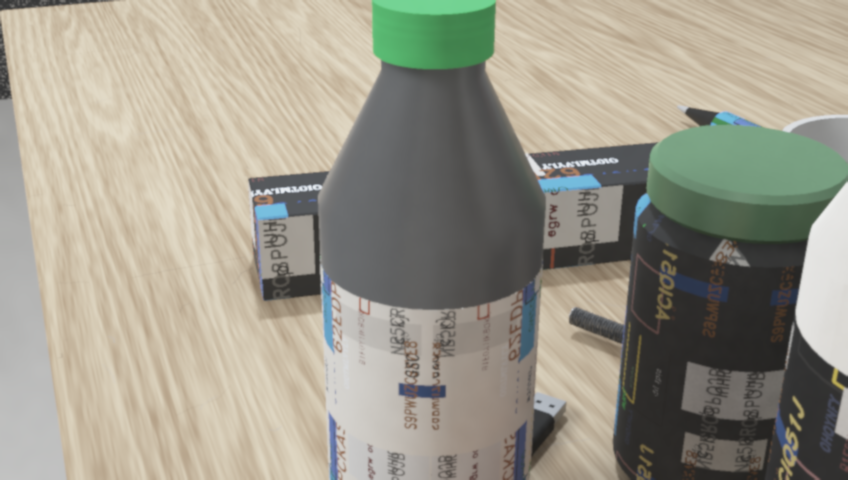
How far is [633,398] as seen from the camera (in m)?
0.354

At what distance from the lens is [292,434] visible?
0.395m

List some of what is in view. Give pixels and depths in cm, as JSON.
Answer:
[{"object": "jar", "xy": [715, 298], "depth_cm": 31.7}]

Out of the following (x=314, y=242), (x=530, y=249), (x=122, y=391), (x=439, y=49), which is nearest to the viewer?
(x=439, y=49)

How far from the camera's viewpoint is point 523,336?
0.947 feet

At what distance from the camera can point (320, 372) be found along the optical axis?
1.414 ft

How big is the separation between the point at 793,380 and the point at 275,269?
0.272m

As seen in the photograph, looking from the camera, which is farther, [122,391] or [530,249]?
[122,391]

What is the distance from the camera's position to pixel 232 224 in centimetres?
54.8

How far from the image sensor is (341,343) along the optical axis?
28.9 cm

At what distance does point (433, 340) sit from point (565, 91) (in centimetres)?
48.0

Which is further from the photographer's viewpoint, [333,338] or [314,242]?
[314,242]

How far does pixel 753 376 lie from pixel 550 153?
22.1cm

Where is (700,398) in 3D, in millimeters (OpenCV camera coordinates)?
(83, 48, 333)

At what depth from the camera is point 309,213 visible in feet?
1.531

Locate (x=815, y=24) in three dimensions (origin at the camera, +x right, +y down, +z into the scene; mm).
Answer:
(310, -171, 878)

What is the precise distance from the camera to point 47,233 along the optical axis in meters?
0.538

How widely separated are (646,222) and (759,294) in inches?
1.57
